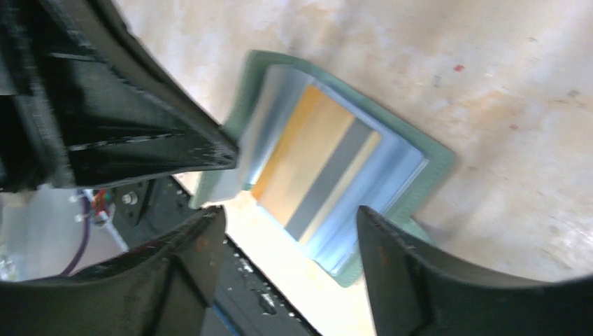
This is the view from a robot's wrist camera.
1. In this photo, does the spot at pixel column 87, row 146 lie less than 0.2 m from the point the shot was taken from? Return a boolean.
True
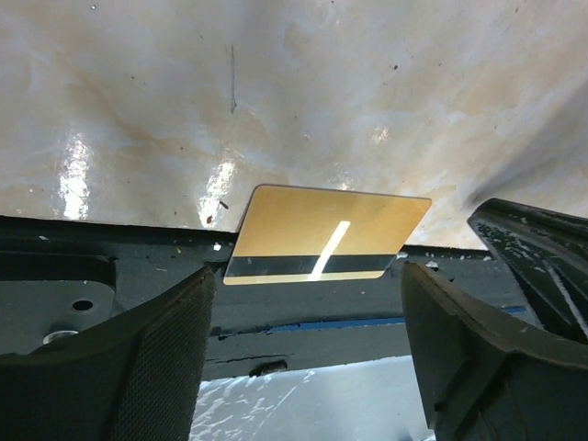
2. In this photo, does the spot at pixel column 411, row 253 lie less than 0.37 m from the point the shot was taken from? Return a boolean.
True
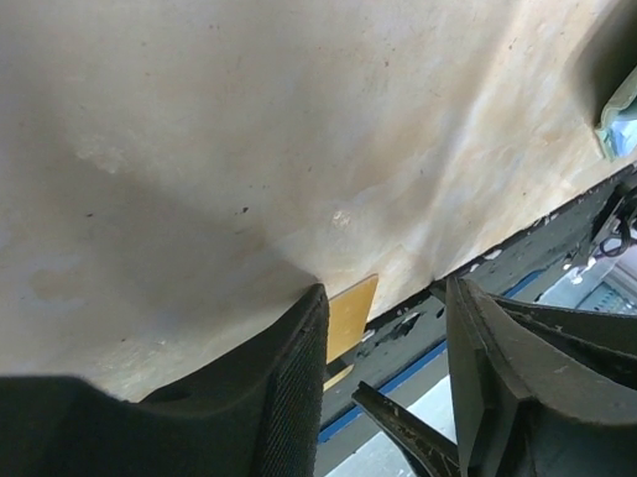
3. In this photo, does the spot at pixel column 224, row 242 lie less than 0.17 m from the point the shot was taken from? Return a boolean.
True
